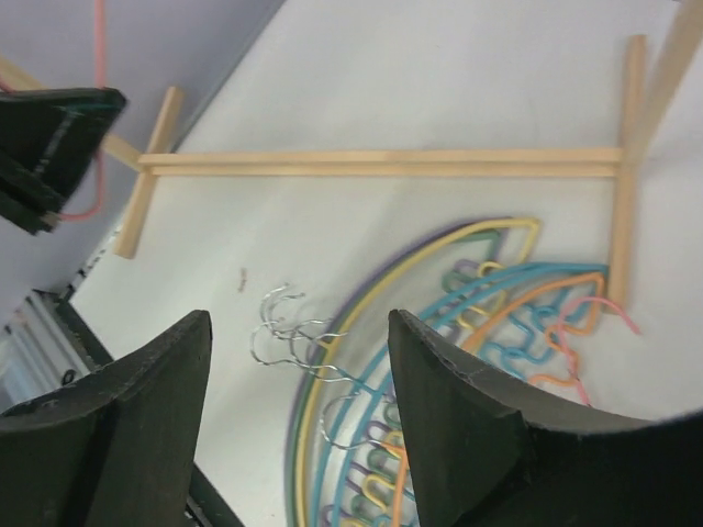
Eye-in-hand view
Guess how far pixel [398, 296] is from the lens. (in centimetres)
Looks like 51 cm.
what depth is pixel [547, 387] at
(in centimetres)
The camera is 44 cm from pixel [547, 387].
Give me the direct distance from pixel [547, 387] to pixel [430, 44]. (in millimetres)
Straight line: 409 mm.
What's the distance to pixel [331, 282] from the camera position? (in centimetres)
The camera is 54 cm from pixel [331, 282].
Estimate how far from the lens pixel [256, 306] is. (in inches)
Approximately 22 in.
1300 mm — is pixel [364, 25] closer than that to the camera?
Yes
